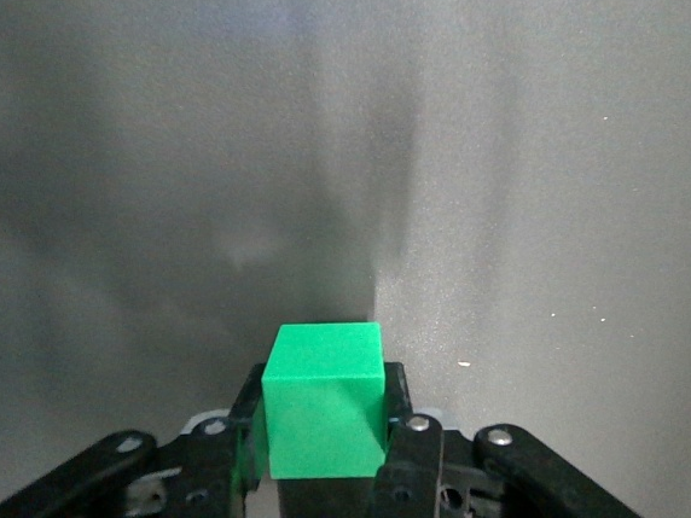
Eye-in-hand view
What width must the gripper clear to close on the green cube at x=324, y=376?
3.4 cm
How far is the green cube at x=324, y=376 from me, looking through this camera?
13.5 cm
